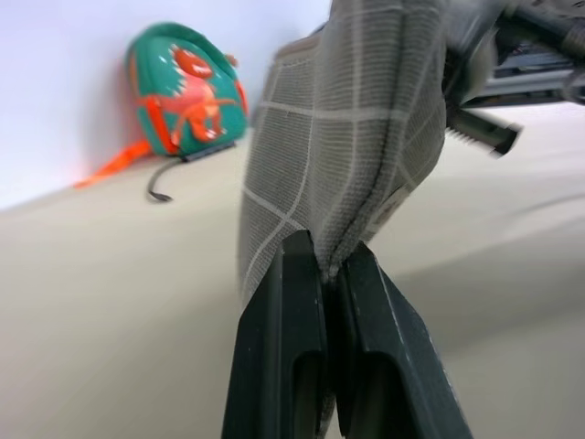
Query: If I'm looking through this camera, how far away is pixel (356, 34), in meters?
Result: 0.070 meters
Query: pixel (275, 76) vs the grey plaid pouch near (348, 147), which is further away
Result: pixel (275, 76)
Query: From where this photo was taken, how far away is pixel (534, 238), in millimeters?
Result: 231 millimeters
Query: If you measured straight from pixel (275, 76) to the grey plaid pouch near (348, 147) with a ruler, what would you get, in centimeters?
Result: 9.2 centimeters
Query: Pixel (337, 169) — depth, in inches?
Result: 2.9 inches
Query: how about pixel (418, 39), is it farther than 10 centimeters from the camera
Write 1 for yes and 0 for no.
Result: 0
